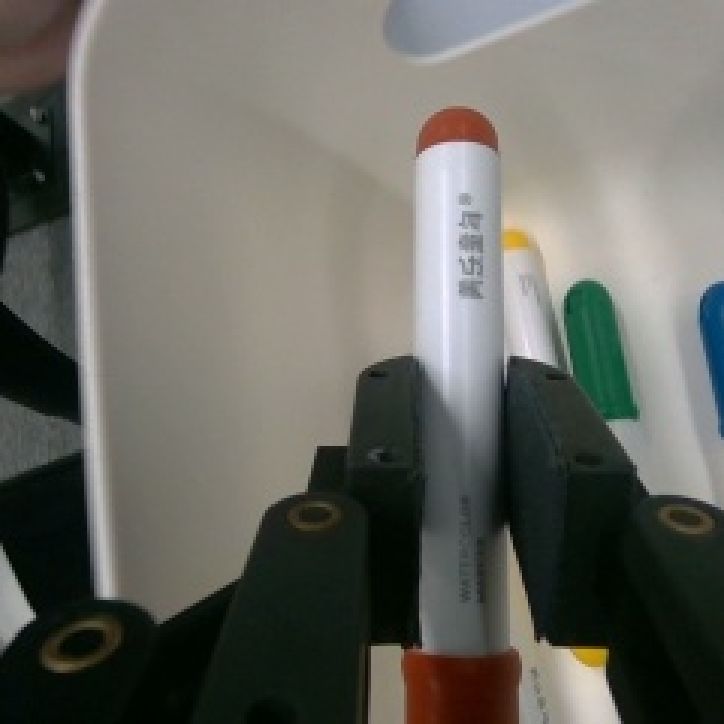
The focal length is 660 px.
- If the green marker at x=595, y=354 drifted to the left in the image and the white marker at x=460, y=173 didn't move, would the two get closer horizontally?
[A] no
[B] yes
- [B]
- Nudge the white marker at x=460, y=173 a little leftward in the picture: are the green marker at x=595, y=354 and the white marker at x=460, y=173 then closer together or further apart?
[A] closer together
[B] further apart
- [B]
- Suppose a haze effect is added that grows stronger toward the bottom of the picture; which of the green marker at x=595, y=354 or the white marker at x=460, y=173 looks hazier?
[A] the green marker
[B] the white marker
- [A]
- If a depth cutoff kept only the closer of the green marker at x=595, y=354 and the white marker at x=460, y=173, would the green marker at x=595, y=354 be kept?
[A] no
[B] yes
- [A]
